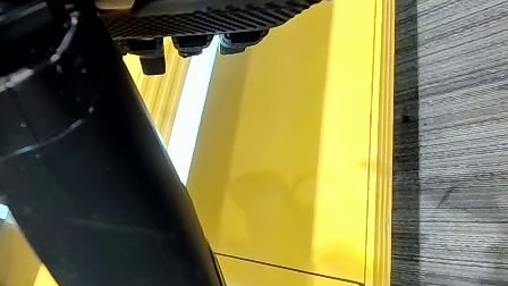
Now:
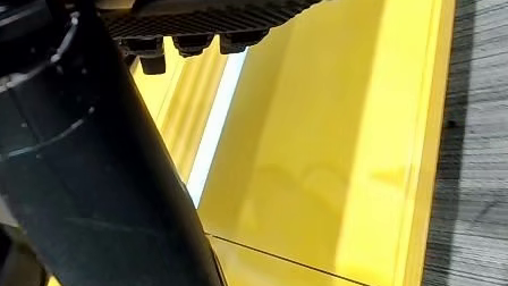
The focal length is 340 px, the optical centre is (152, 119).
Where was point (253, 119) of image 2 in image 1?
[224, 129]
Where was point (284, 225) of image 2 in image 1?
[261, 229]
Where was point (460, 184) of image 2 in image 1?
[420, 174]
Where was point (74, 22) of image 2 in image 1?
on the gripper
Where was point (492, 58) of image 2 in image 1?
[436, 54]
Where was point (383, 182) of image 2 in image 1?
[347, 178]
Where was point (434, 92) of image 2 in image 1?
[385, 90]
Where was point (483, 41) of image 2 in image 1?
[426, 40]
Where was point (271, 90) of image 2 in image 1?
[238, 99]
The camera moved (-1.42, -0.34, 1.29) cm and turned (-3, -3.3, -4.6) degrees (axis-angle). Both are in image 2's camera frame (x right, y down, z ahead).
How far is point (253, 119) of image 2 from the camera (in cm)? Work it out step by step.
In image 1: (224, 129)
Lens distortion: small
Corrected for the turn = (224, 129) rotated by (3, 3.3, 4.6) degrees = (244, 118)
Parallax in x = 244 − 253 = -9 px, too small to triangulate
Estimated depth ≈ 70.7 cm
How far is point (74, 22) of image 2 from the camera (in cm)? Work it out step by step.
In image 1: it moves with the camera, so can't triangulate
Estimated depth ≈ 6.1 cm
